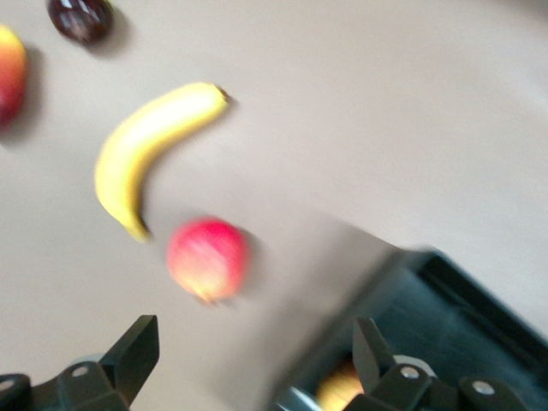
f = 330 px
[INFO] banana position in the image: 145,149
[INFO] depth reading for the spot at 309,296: 36.7 cm.
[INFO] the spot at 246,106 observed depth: 37.2 cm.
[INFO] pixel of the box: 453,316
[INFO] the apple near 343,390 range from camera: 30.3 cm.
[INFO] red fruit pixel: 207,259
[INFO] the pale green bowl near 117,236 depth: No pale green bowl visible.
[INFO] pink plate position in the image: Not in view.
